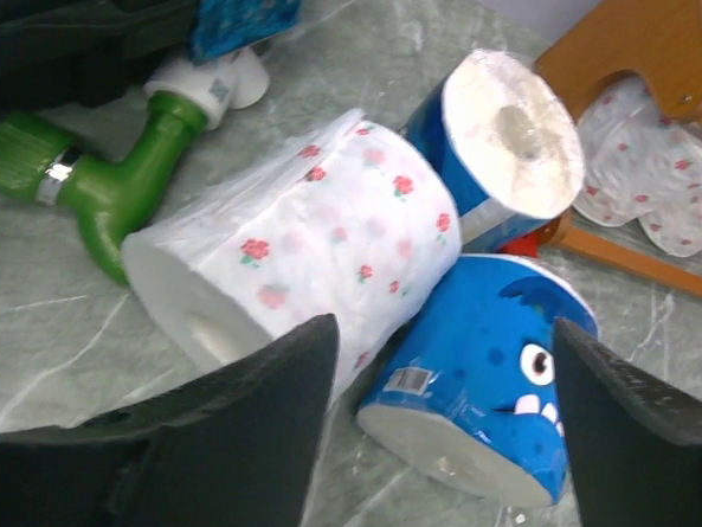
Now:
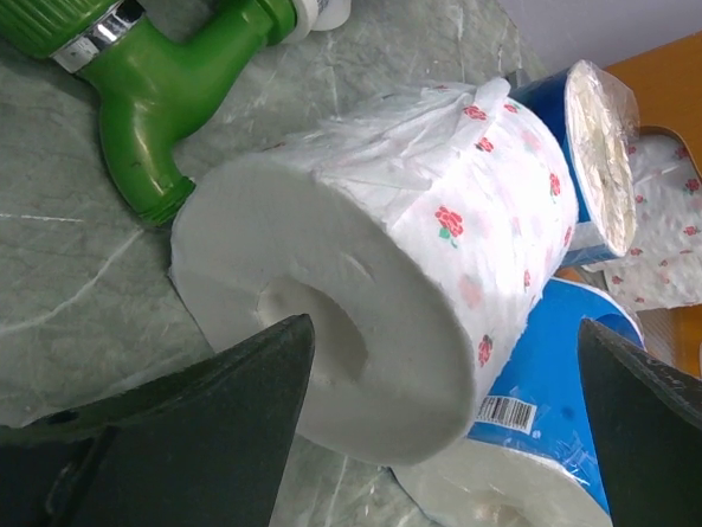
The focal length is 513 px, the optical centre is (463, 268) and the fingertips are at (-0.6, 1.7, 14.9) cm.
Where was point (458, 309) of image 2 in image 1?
[254, 311]
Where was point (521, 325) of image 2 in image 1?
[366, 309]
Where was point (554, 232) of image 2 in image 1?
[407, 226]
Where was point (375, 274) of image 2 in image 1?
[209, 298]
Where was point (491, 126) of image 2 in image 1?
[329, 156]
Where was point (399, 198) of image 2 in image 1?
[210, 242]
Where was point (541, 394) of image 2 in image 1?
[438, 361]
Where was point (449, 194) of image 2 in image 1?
[259, 228]
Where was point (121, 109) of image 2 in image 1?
[88, 220]
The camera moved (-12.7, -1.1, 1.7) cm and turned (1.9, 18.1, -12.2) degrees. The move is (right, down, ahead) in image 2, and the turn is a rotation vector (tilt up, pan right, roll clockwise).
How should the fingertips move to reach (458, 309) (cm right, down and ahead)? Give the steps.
Match in image 1: (254, 311)
Lens distortion: small
Corrected for the turn = (254, 311) rotated by (-1.9, -18.1, 12.2) degrees = (21, 264)
Parallax in x = 21 - 458 = -437 px
Pixels from centre = 21 - 463 = -442 px
Depth = (focal length * move right - pixels from centre * move ahead) / parallax = (513 * (-12.7) - (-442) * 1.7) / (-437) = (-6515.1 - (-751.4)) / (-437) = -5763.7 / (-437) = 13.2 cm
Right of the camera = (x - centre x) * depth / focal length = (458 - 463) * 13.2 / 513 = -0.1 cm
Down from the camera = (y - centre y) * depth / focal length = (309 - 268) * 13.2 / 513 = 1.1 cm
From the fingertips = (right, down, depth) - fingertips = (-0.1, 1.1, 13.2) - (-0.6, 1.7, 14.9) = (0.5, -0.6, -1.7) cm
Between the fingers? maybe
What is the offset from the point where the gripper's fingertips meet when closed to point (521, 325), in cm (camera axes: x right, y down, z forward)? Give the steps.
Match in image 1: (366, 309)
Lens distortion: small
Corrected for the turn = (366, 309) rotated by (-1.9, -18.1, 12.2) degrees = (172, 289)
Parallax in x = 172 - 521 = -349 px
Pixels from centre = 172 - 463 = -291 px
Depth = (focal length * move right - pixels from centre * move ahead) / parallax = (513 * (-12.7) - (-291) * 1.7) / (-349) = (-6515.1 - (-494.7)) / (-349) = -6020.4 / (-349) = 17.3 cm
Right of the camera = (x - centre x) * depth / focal length = (521 - 463) * 17.3 / 513 = 2.0 cm
Down from the camera = (y - centre y) * depth / focal length = (325 - 268) * 17.3 / 513 = 1.9 cm
From the fingertips = (right, down, depth) - fingertips = (2.0, 1.9, 17.3) - (-0.6, 1.7, 14.9) = (2.6, 0.2, 2.4) cm
Between the fingers? no
